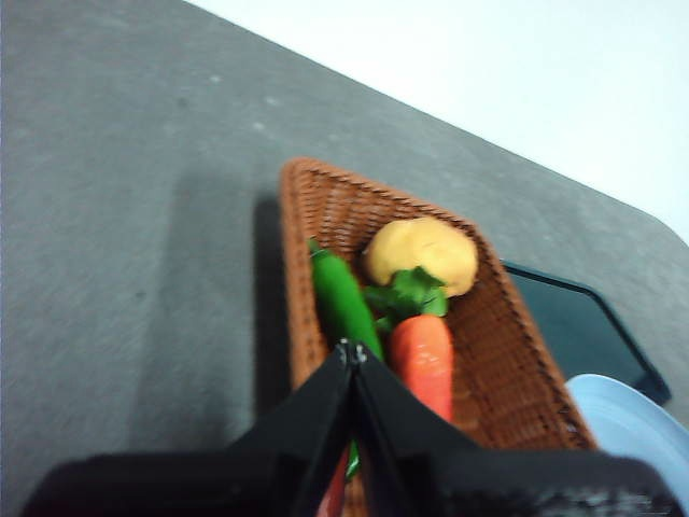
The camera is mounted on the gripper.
Query: To open up the sideways distance to the orange-red carrot at [423, 361], should the arm shift right or left as seen by the wrist camera?
Result: left
Query: If this photo were mirrored horizontally, on which side of the yellow-brown potato at [421, 254] would the gripper appear, right or left?
Result: right
Query: The brown wicker basket at [506, 357] lands on which side, right or left, if the image is flipped top-to-bottom?
Result: right
Query: As seen from the camera, a string stretched from the gripper to the orange-red carrot at [423, 361] would run in which direction, right or left?
Result: right
